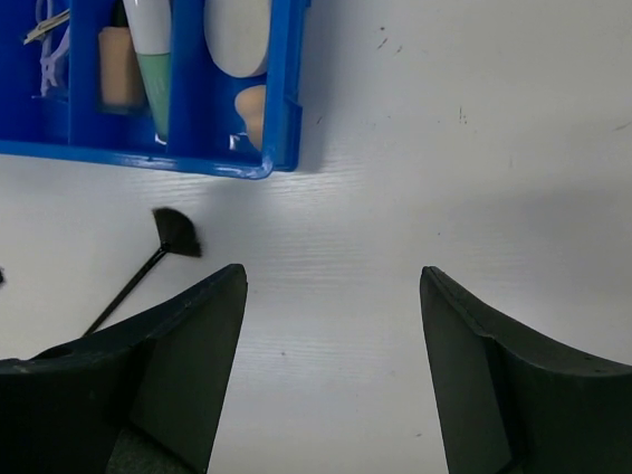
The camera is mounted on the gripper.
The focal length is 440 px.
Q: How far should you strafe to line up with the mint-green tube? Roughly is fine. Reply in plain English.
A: 6 inches left, more or less.
